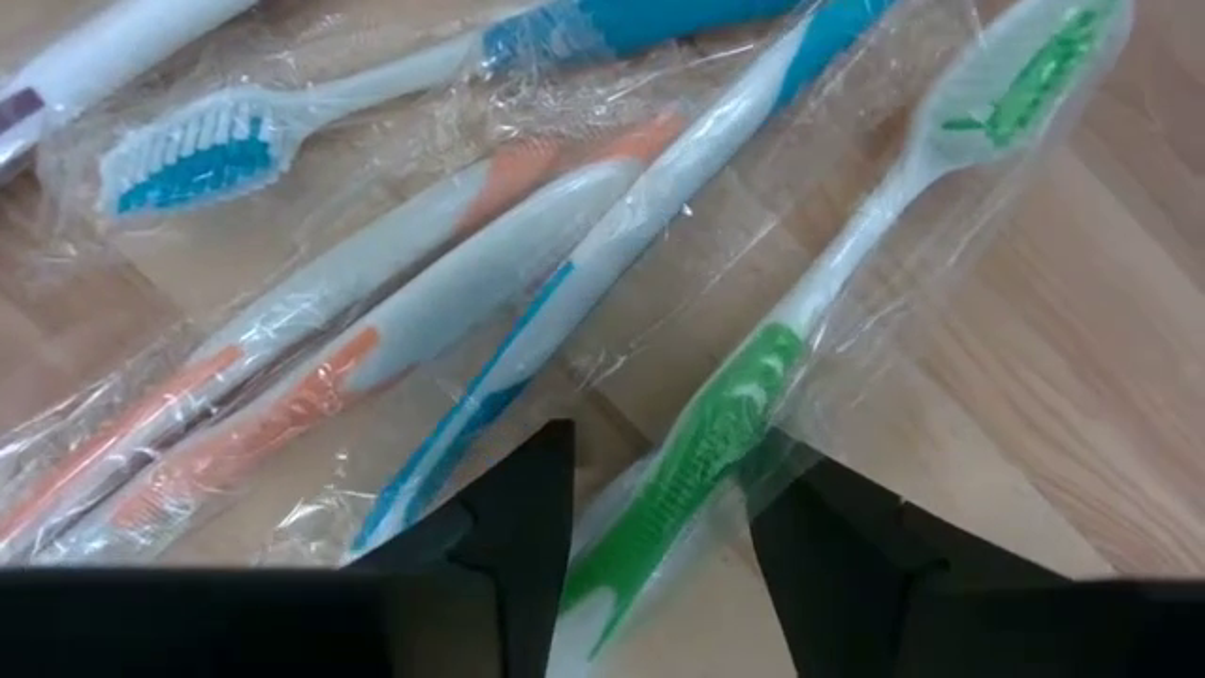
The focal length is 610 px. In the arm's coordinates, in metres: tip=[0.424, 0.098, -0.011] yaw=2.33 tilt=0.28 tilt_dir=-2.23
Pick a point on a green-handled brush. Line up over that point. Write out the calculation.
Green-handled brush: at (725, 424)
Where the gripper would land: (662, 445)
Offset right in the image: about 0.008 m
Offset up in the image: about 0.009 m
Image right, in the arm's axes = (cos(yaw), sin(yaw)) = (cos(2.33), sin(2.33)) = (-0.688, 0.725)
Image up, in the arm's axes = (-sin(yaw), cos(yaw)) = (-0.725, -0.688)
Move = offset right * image right + offset up * image up = 0.008 * (-0.688, 0.725) + 0.009 * (-0.725, -0.688) = (-0.012, 0.000) m
Goal = tip + move = (0.424, 0.098) + (-0.012, 0.000) = (0.412, 0.098) m
Length of the move = sqrt((-0.012)^2 + 0.000^2) = 0.012 m
Lined up already (within 0.02 m)? 0.012 < 0.02, so yes
